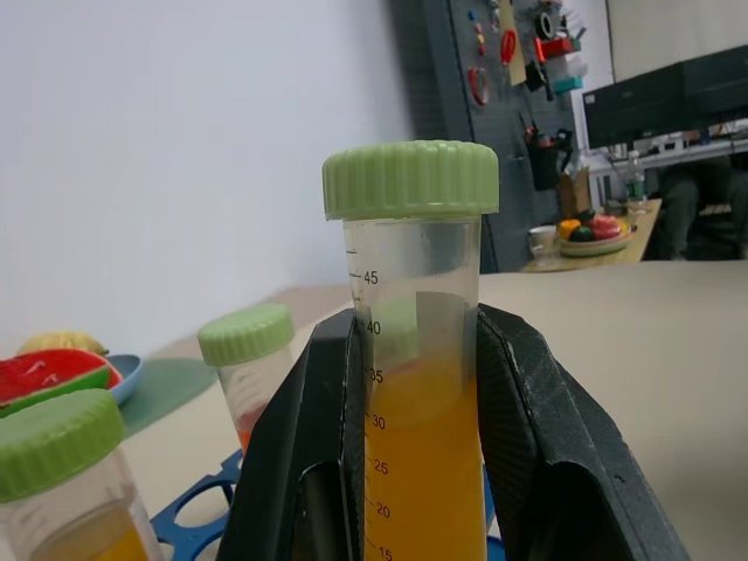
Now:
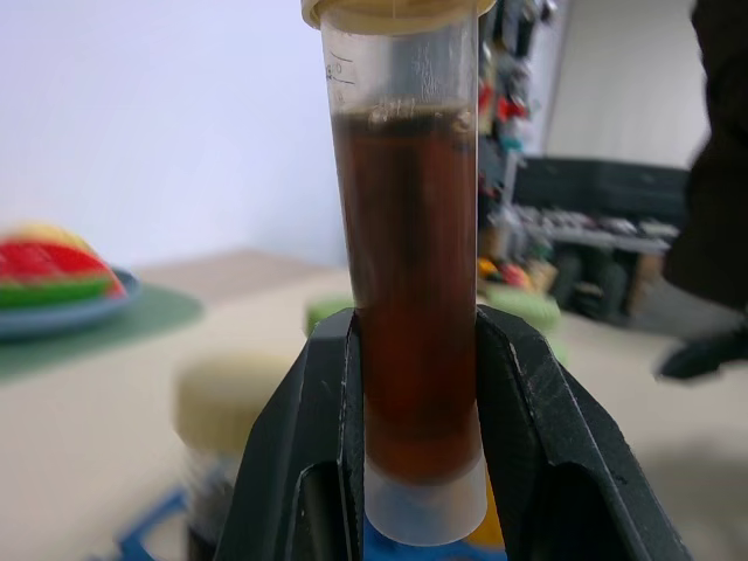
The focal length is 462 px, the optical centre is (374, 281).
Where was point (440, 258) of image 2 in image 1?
moved
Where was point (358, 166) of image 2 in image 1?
moved
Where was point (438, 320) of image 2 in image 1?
moved
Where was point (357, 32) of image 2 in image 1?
moved
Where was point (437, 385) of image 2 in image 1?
moved
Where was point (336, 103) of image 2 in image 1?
moved
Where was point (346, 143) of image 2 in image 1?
moved
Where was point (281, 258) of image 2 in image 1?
[320, 289]
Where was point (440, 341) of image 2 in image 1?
moved
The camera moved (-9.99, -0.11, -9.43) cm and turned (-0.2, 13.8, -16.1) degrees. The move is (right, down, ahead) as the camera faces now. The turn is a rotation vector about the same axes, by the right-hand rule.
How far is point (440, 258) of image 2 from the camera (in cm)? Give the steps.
Same point in image 1: it moved, so can't triangulate
Depth: about 7.8 cm
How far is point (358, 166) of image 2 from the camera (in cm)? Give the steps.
Same point in image 1: it moved, so can't triangulate
Depth: about 7.6 cm
